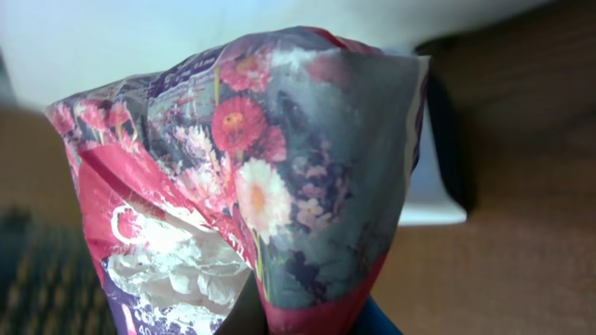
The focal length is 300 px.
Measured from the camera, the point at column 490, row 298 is 193 millimetres away.
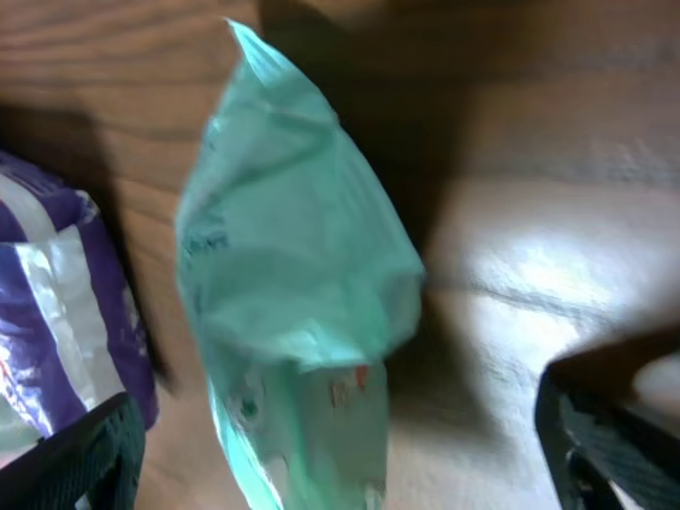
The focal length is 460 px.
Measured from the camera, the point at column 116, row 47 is 137 millimetres away.
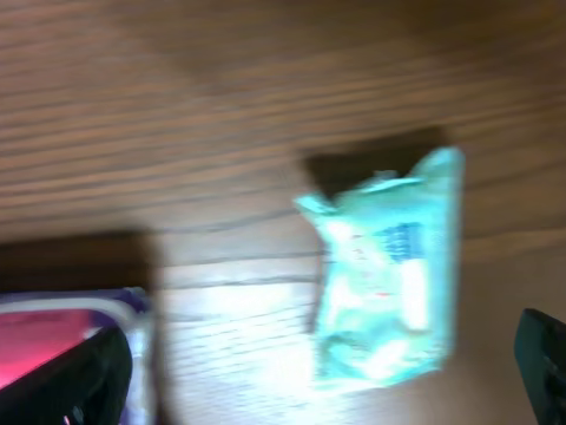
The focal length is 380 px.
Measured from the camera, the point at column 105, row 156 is 188 millimetres away.
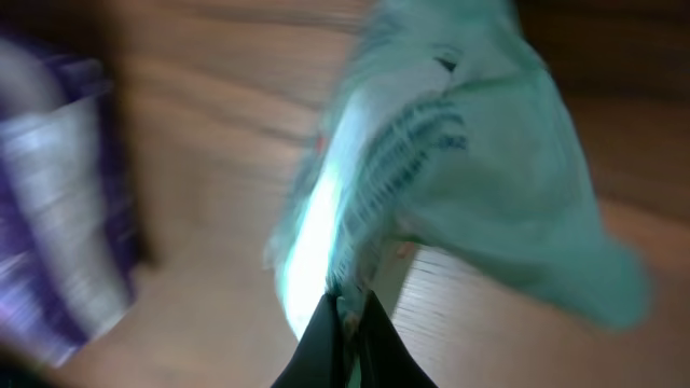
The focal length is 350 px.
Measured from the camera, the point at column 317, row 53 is 102 millimetres away.
